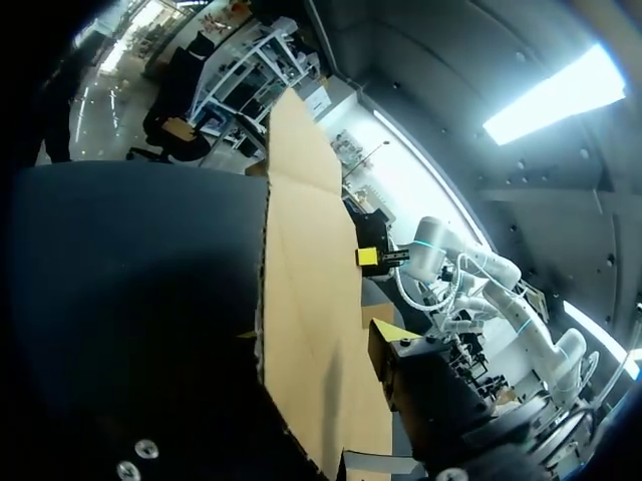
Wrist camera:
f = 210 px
extra depth of the spot at pixel [384, 122] over the spot at pixel [257, 108]: 5ft
sensor-to-spot at pixel [243, 150] distance: 10ft
distance camera to the spot at pixel [374, 99]: 12ft
the spot at pixel [187, 94] camera distance: 3ft
the spot at pixel [361, 197] depth from viewpoint: 15ft
